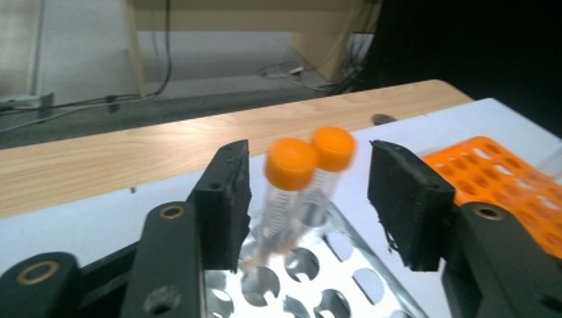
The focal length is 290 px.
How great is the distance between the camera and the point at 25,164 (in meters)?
0.26

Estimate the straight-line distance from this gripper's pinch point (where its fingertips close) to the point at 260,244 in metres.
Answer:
0.06

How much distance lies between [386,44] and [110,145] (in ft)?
4.41

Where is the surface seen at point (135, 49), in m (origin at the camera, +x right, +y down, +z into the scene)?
(-0.668, -0.505, 1.318)

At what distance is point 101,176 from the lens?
269 millimetres

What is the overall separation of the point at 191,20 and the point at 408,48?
100.9 cm

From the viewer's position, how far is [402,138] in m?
0.38

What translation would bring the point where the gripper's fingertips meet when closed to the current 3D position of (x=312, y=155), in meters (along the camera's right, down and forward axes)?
(0.003, -0.003, 0.005)

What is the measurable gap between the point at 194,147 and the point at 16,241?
0.17 meters

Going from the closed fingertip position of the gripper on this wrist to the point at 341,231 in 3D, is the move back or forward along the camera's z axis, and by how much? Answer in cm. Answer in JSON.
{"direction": "forward", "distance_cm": 4.9}

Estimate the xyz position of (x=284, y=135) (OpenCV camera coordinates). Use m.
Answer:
(0.004, -0.029, 0.365)

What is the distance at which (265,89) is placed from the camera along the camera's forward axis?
1729 millimetres

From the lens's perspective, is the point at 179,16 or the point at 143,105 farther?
the point at 143,105

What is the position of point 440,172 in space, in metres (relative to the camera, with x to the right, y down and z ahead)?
(0.145, 0.013, 0.260)

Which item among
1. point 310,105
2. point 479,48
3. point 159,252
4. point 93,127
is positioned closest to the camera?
point 159,252

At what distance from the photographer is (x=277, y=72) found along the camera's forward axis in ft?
6.30

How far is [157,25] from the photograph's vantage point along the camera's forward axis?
1.25 metres

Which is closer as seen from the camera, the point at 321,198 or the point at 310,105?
the point at 321,198

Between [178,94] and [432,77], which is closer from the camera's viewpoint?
[432,77]

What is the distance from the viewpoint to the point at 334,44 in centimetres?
180.2

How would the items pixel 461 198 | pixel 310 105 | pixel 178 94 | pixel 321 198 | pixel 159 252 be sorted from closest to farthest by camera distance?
pixel 159 252, pixel 321 198, pixel 461 198, pixel 310 105, pixel 178 94

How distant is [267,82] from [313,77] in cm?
35.5

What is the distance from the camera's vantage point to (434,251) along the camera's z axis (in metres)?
0.08

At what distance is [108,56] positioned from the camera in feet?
5.54

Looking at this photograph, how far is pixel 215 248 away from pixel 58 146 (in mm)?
293

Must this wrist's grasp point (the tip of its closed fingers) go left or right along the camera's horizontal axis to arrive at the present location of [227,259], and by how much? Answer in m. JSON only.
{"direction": "left", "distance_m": 0.025}

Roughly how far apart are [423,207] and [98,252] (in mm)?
211
